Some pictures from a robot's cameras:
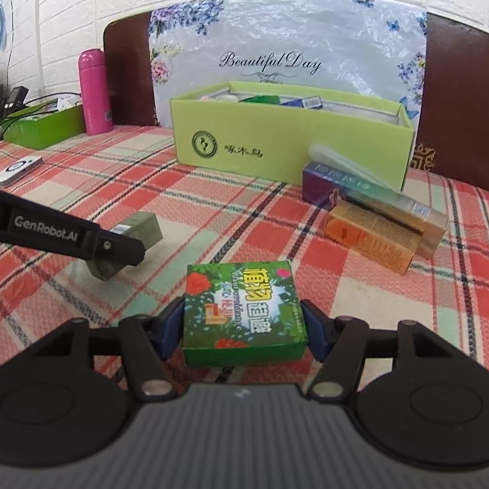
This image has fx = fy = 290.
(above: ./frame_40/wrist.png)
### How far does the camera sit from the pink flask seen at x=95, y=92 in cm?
51.8 centimeters or so.

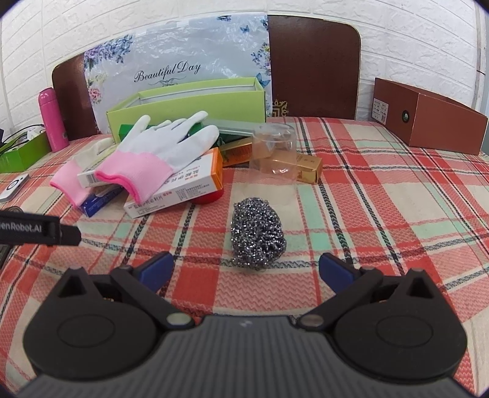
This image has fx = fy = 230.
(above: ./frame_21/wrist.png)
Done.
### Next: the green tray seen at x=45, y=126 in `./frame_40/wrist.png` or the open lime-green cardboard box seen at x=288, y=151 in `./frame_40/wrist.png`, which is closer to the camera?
The open lime-green cardboard box is closer to the camera.

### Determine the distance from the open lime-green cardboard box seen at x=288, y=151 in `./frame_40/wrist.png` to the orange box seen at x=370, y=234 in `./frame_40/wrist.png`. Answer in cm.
About 13.1 centimeters apart.

